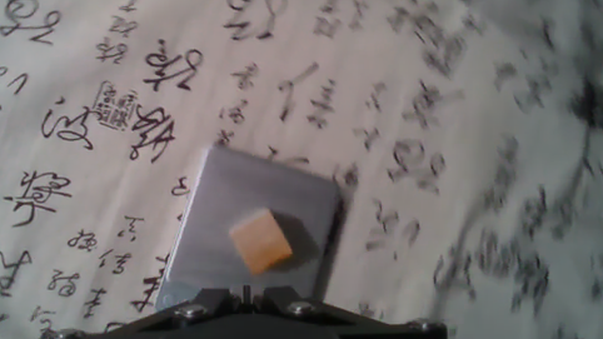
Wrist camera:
**What would you say the width of the small tan cube is, in centimeters?**
about 3.0 cm

**From where this photo was taken, how far away is the small tan cube, in centimeters?**
about 37.1 cm

